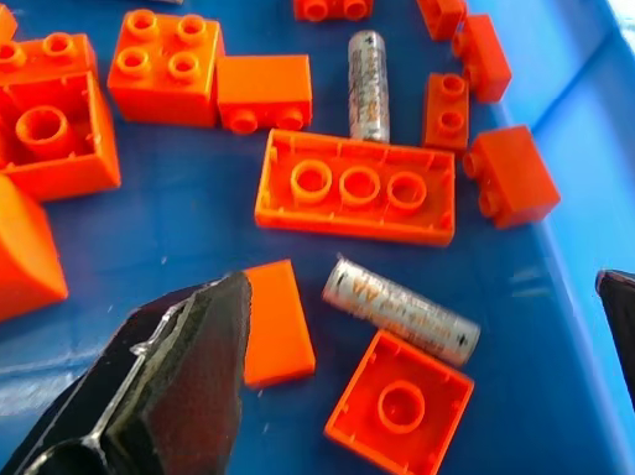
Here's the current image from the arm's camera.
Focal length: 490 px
Query: How long is it, the silver-grey battery seen at column 354, row 290? Report lengths in millimetres. Answer in JSON.
Result: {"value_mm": 46}
Query: Teleop here, how wide is the silver-grey battery seen at column 354, row 290 so I can set the jaws? Report lengths in millimetres. Answer in JSON.
Result: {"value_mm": 12}
